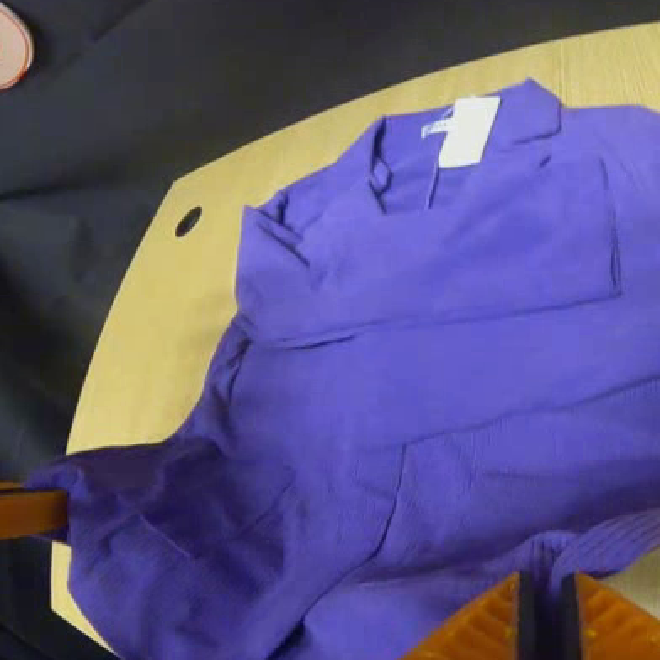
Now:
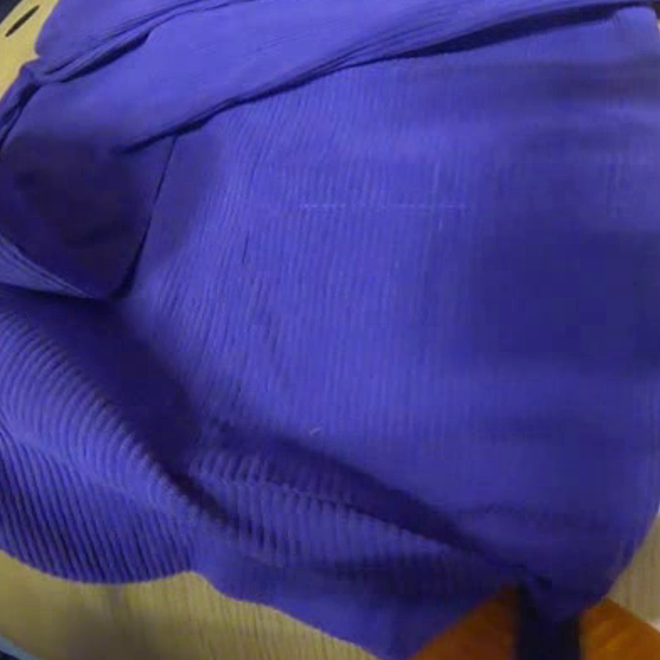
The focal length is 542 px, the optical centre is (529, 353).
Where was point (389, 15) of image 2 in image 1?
[533, 373]
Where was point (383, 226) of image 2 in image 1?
[547, 530]
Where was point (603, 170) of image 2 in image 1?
out of view
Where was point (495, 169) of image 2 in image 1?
[607, 496]
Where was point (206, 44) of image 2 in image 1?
[403, 368]
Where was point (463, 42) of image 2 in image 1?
[583, 397]
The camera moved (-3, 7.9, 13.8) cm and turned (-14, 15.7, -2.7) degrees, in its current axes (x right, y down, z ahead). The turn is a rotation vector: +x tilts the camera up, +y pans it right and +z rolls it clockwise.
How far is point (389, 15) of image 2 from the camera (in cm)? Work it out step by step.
Same point in image 1: (533, 373)
Lens distortion: too large to triangulate
Depth by eye ≈ 16.1 cm
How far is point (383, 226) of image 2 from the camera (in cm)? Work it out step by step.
Same point in image 1: (547, 530)
Lens distortion: too large to triangulate
Depth by eye ≈ 15.0 cm
